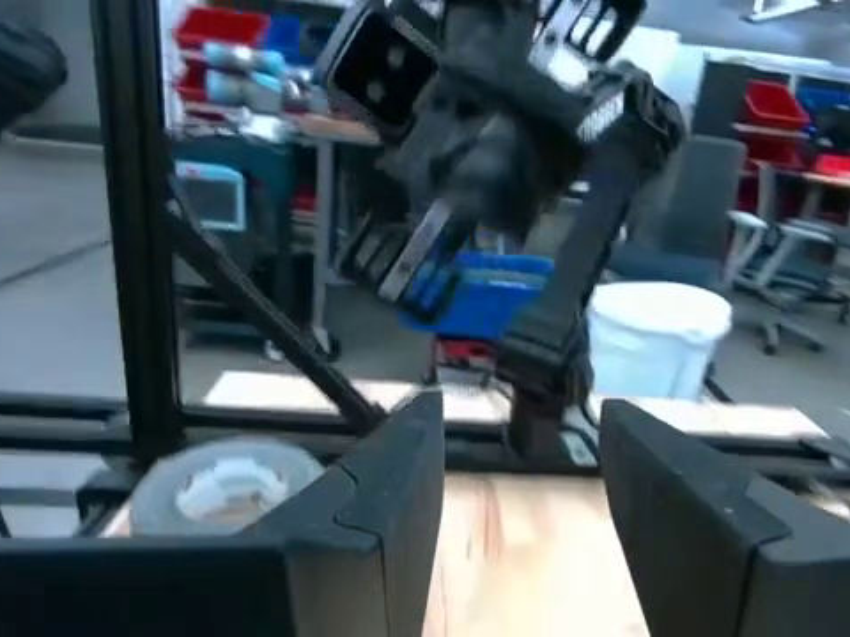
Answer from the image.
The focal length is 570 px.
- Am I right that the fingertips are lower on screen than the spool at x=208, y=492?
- no
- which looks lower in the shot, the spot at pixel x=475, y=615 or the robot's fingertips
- the spot at pixel x=475, y=615
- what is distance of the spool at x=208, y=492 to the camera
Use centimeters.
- 44.8 cm
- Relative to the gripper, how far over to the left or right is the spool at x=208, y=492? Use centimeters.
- 21.9 cm left
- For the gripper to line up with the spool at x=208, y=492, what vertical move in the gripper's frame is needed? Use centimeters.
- 22.8 cm down
